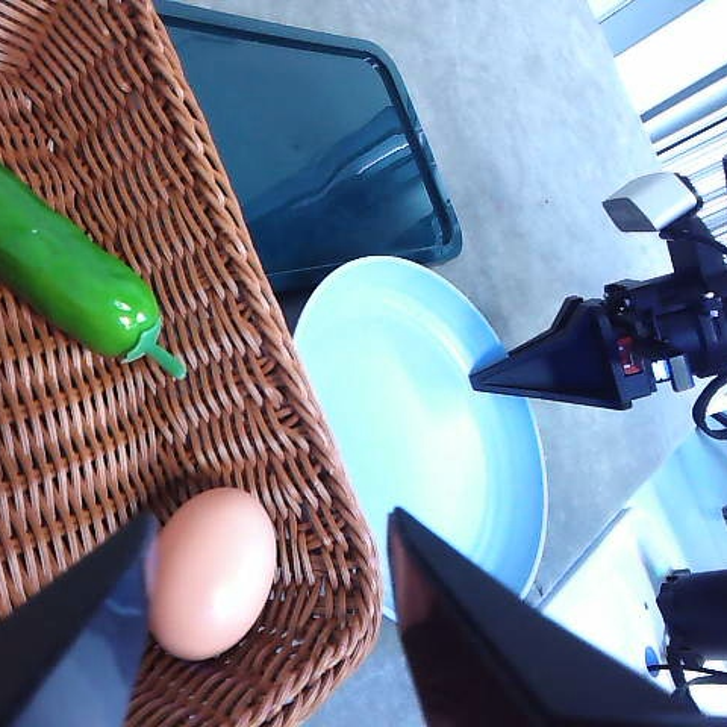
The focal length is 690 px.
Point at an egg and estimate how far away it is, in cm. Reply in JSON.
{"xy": [212, 553], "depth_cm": 23.2}
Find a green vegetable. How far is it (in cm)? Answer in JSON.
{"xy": [35, 250], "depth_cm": 23.6}
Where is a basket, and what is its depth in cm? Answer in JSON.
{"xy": [71, 90], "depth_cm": 28.4}
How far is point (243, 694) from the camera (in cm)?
21.9
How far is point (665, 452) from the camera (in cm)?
61.7
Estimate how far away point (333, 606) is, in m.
0.252
